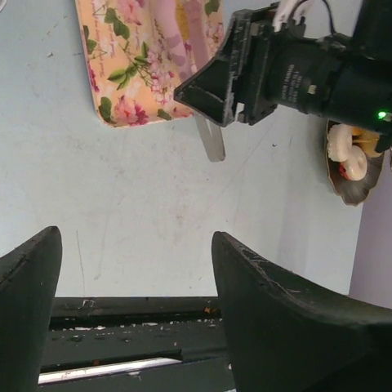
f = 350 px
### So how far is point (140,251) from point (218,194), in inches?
Straight line: 6.0 inches.

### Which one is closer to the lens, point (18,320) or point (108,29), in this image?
That would be point (18,320).

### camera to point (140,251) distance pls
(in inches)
Around 17.1 inches.

